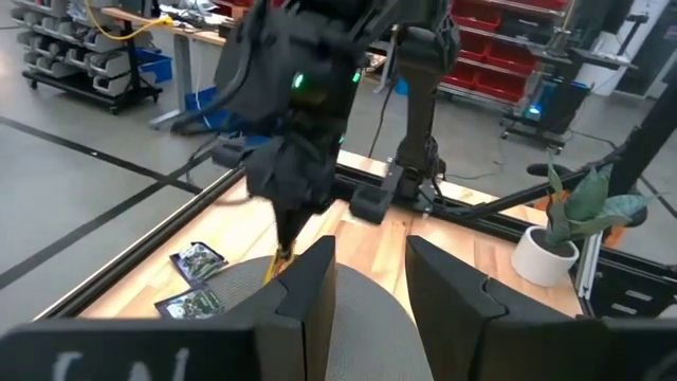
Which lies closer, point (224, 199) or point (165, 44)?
point (224, 199)

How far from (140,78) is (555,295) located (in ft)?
10.631

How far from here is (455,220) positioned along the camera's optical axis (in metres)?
0.767

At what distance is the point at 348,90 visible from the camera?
0.295m

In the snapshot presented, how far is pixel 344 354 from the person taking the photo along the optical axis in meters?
0.466

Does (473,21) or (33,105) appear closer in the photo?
(33,105)

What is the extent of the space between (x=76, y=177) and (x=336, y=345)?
2221mm

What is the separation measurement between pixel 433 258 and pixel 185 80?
311.6 cm

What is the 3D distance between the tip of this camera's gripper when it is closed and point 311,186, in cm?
17.1

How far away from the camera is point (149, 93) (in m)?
2.964

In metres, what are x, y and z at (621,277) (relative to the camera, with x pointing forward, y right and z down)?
(0.703, 0.581, 0.174)

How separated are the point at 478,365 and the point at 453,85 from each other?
4.652 metres

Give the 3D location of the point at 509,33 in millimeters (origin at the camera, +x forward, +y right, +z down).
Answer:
(3819, 1890, -1803)

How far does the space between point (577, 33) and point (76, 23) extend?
14.523 ft

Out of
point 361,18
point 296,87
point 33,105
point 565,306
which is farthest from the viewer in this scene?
point 33,105

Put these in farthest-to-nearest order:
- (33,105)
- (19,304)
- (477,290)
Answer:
(33,105)
(19,304)
(477,290)

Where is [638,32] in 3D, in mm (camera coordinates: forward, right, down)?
(3230, 2826, -1535)

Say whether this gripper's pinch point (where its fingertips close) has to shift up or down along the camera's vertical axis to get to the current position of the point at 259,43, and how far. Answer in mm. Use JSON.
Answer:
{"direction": "up", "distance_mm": 119}

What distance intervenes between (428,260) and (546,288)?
690 mm

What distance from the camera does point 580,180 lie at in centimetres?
62.7

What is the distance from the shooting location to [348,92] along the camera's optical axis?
11.66 inches

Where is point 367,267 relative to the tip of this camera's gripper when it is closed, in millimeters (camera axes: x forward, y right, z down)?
(503, 37, 112)

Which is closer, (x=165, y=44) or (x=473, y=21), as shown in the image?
(x=165, y=44)

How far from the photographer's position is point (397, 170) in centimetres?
81.1

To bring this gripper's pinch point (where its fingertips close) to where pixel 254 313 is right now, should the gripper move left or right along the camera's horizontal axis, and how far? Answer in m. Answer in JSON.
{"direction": "left", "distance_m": 0.026}

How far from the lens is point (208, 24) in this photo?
2264 mm

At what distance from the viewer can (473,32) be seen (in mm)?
3928
